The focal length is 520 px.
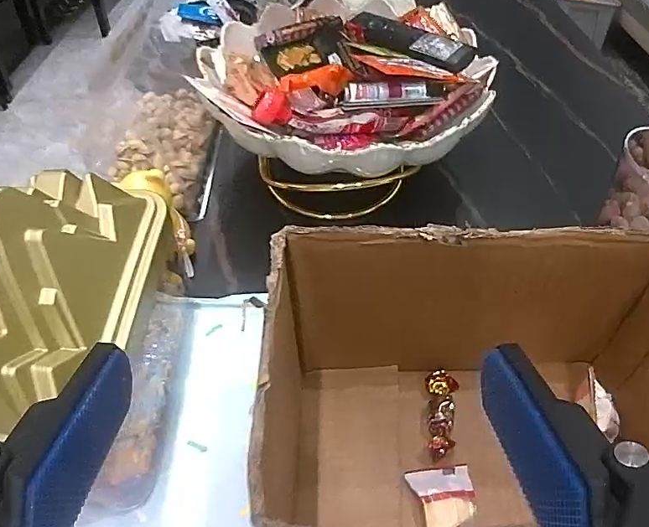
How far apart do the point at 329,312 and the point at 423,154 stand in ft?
0.55

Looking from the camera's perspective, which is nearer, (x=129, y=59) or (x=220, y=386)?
(x=220, y=386)

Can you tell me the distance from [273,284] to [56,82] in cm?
166.1

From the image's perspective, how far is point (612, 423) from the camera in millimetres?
308

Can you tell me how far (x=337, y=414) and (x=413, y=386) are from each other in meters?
0.06

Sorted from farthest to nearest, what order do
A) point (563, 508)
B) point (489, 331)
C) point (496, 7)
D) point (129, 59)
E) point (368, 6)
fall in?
point (496, 7) → point (368, 6) → point (129, 59) → point (489, 331) → point (563, 508)

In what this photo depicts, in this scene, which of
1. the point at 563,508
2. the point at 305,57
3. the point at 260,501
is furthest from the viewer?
the point at 305,57

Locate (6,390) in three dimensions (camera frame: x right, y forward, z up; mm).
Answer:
(-158, 219, -68)

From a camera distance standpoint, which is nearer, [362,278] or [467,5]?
[362,278]

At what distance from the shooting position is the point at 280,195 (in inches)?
19.48

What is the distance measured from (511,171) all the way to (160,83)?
1.288 ft

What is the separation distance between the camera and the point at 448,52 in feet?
1.44

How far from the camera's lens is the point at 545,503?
8.0cm

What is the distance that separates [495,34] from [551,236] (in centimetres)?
60.8

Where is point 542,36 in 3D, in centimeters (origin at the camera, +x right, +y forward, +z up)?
(36.3, 73.4, 36.4)

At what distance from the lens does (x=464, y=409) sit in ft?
1.13

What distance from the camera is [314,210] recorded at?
1.594 feet

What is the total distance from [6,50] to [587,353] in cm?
190.1

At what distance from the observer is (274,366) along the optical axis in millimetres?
230

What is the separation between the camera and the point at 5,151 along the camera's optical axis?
4.157 ft

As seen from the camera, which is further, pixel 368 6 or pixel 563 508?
pixel 368 6

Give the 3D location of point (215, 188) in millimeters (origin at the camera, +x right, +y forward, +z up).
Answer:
(-110, 513, 75)

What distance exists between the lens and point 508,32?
0.74 m
